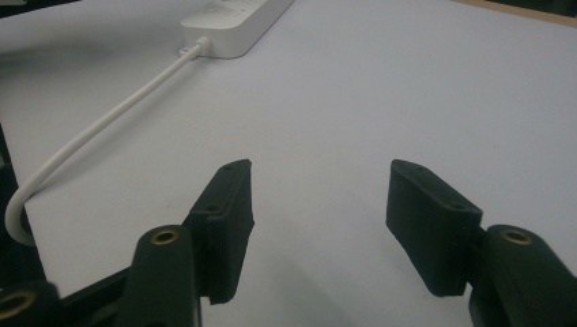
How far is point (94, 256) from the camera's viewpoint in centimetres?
15.2

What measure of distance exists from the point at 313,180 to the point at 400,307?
0.083 metres

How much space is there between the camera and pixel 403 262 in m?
0.144

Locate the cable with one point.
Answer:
(100,124)

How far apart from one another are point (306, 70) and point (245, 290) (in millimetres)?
210

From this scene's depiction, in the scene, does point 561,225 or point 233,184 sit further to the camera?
point 561,225

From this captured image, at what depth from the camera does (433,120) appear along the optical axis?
221 millimetres

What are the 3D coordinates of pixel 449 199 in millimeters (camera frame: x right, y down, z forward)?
(42, 9, 77)

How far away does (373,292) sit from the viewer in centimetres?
13.4

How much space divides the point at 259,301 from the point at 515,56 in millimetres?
324

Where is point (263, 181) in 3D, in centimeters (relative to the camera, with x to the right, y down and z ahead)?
(-1.5, 1.2, 18.4)

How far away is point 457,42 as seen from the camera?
310 mm

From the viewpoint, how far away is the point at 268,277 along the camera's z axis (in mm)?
141

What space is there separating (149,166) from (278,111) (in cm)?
10.4

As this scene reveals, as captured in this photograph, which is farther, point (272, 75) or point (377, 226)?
point (272, 75)

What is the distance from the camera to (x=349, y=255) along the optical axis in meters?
0.147

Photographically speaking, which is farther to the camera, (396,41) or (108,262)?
(396,41)

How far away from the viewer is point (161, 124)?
0.231 m
